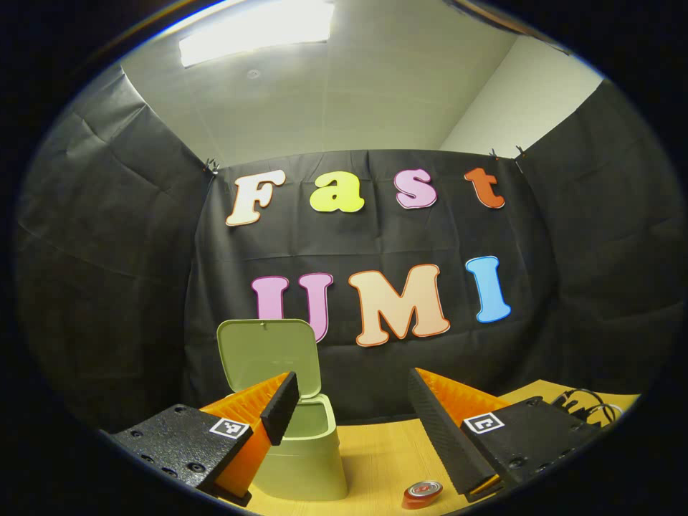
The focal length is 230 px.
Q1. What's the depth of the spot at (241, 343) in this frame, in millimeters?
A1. approximately 344 millimeters

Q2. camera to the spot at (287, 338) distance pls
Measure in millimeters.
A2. approximately 360 millimeters

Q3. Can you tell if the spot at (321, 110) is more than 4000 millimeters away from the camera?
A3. no

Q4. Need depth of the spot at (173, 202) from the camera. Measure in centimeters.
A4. approximately 67.5 centimeters

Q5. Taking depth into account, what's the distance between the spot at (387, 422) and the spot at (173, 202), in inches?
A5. approximately 48.5 inches

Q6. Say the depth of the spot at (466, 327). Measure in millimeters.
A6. approximately 660 millimeters

